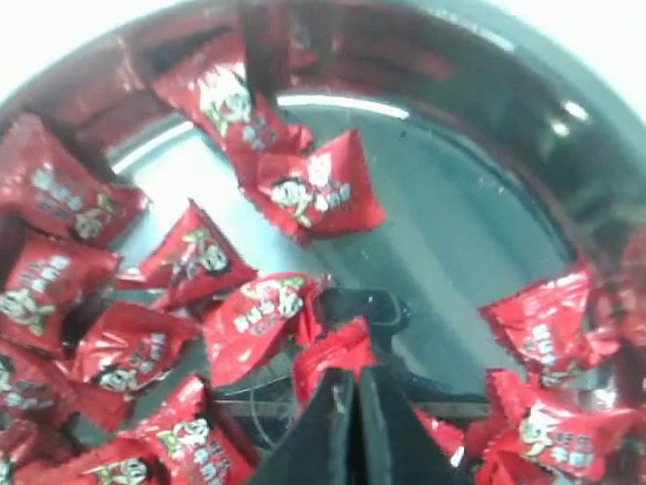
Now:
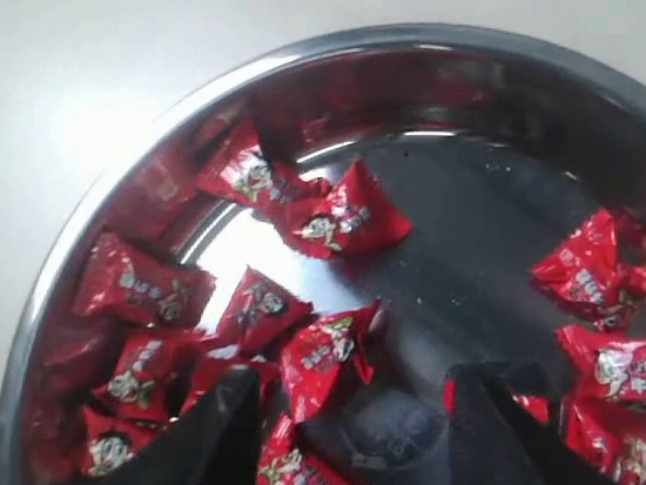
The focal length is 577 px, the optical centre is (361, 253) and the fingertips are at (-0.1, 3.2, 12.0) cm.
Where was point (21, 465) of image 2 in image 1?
out of view
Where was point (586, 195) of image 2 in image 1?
[564, 246]
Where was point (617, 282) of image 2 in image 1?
[573, 352]
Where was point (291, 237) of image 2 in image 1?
[257, 194]
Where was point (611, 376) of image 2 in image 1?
[536, 438]
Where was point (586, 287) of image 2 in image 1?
[541, 344]
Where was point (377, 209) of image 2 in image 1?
[358, 192]
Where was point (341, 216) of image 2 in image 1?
[320, 189]
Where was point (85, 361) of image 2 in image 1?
out of view
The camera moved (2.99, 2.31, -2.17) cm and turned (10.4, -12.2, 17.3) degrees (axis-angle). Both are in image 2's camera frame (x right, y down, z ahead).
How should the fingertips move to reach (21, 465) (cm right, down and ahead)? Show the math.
In image 1: out of view, so can't triangulate
Estimated depth ≈ 18.0 cm
Right of the camera ≈ -10.5 cm
Down from the camera ≈ 6.5 cm
Offset = (right, down, depth) − fingertips = (-10.5, 6.5, 18.0) − (-0.1, 3.2, 12.0) = (-10.4, 3.3, 6.0) cm
Between the fingers? no
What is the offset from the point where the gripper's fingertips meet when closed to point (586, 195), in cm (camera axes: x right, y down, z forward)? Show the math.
In image 1: (564, 246)
Lens distortion: small
Without the rotation = (564, 246) rotated by (-10.4, 12.2, -17.3) degrees = (719, 268)
Parallax in x = 719 − 586 = 133 px
Pixels from centre = 719 − 361 = 358 px
Depth = (focal length × move right − pixels from centre × move ahead) / parallax = (577 × 2.99 − 358 × (-2.17)) / 133 = (1725.23 − (-776.86)) / 133 = 2502.09 / 133 = 18.8 cm
Right of the camera = (x − centre x) × depth / focal length = (586 − 361) × 18.8 / 577 = 7.3 cm
Down from the camera = (y − centre y) × depth / focal length = (195 − 253) × 18.8 / 577 = -1.9 cm
Offset = (right, down, depth) − fingertips = (7.3, -1.9, 18.8) − (-0.1, 3.2, 12.0) = (7.4, -5.1, 6.8) cm
Between the fingers? no
